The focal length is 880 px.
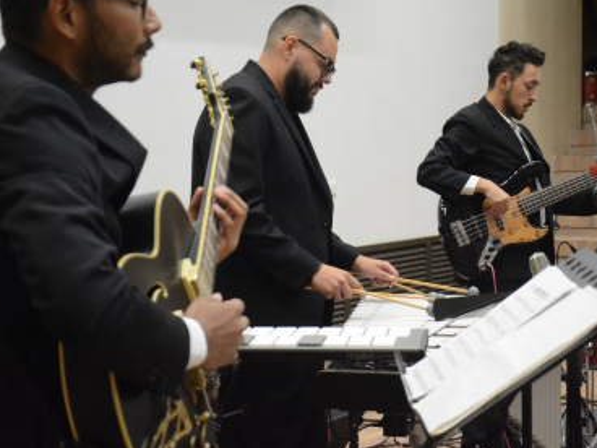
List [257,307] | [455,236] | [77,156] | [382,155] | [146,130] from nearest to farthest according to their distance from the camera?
[77,156]
[257,307]
[455,236]
[146,130]
[382,155]

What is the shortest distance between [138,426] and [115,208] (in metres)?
0.37

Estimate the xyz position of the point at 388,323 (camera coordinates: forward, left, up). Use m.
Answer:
(2.38, -0.24, -0.27)

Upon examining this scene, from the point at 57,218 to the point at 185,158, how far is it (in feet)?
14.2

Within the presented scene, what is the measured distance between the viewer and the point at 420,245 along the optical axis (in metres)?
6.96

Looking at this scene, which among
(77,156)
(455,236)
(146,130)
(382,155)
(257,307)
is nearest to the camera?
(77,156)

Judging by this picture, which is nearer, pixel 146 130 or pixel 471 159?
pixel 471 159

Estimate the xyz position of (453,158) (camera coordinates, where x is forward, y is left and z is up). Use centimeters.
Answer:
(446, -79, 33)

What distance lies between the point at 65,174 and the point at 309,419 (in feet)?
4.99

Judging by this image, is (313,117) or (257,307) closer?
(257,307)

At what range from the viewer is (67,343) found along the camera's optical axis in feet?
4.30

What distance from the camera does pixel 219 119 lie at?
227 centimetres

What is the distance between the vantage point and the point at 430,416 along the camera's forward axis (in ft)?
4.50

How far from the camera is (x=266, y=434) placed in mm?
2581

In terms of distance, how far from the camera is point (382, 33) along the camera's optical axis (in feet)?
21.7

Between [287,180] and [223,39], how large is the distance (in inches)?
123

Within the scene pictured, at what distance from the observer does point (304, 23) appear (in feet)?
9.65

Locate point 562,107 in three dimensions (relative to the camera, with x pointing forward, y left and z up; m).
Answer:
(8.43, -2.55, 1.12)

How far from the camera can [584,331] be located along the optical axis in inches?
54.0

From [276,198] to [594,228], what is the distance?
237 inches

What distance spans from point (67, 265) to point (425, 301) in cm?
189

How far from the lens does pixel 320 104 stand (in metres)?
6.23
